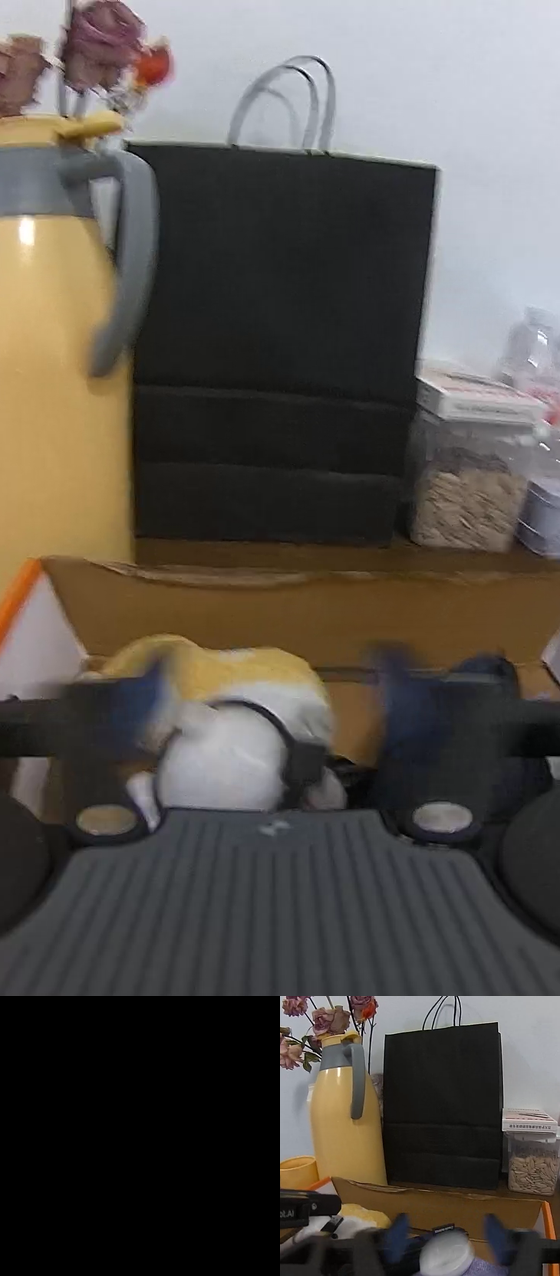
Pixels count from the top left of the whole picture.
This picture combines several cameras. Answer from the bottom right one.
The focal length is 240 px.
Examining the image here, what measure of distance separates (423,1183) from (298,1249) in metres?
0.46

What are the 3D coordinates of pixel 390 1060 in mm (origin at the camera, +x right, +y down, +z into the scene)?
(-67, -164, 515)

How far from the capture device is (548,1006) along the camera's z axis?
0.45 meters

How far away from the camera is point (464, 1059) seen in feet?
1.46

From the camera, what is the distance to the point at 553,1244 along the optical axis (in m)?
0.07

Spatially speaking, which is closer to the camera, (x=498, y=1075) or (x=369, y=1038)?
(x=498, y=1075)

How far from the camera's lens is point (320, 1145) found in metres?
0.43

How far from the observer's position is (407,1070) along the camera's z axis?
504mm

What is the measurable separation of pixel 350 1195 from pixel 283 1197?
258 millimetres

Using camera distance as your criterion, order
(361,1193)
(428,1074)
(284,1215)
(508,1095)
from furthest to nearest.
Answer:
(508,1095)
(428,1074)
(361,1193)
(284,1215)

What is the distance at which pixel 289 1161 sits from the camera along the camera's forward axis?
1.602ft

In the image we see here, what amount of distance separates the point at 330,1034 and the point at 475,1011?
327 millimetres

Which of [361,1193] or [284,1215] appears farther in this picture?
[361,1193]

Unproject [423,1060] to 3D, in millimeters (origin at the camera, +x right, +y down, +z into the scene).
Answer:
(4, -154, 487)

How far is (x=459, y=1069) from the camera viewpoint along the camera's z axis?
17.85 inches

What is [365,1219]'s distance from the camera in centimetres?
25.8

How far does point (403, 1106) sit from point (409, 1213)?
0.25 m
